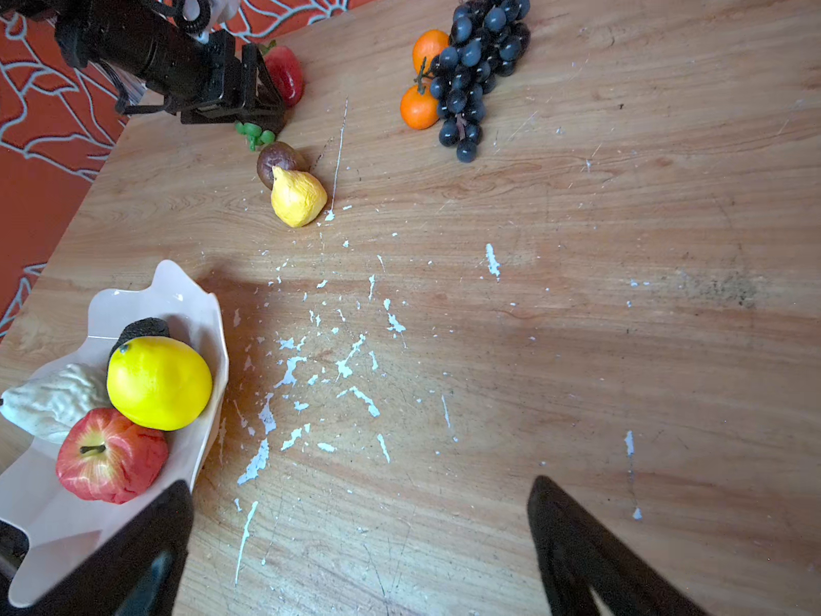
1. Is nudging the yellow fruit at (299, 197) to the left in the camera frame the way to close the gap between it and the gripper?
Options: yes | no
no
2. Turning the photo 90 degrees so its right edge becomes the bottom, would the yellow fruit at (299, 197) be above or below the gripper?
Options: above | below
above
